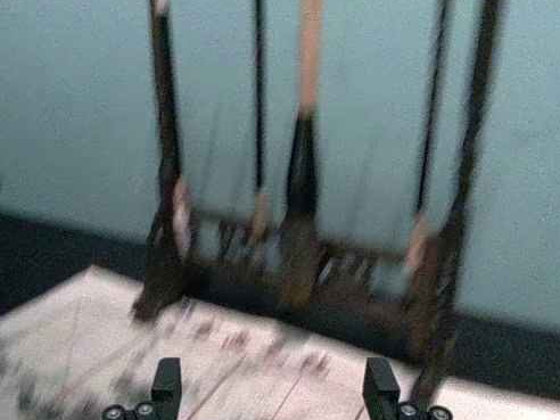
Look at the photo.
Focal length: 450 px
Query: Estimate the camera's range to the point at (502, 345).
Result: 0.376 m.
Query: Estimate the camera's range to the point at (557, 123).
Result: 0.367 m.
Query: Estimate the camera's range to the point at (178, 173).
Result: 0.382 m.
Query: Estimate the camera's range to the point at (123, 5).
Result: 0.509 m.
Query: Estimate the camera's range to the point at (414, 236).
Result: 0.289 m.
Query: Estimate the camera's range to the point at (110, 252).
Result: 0.556 m.
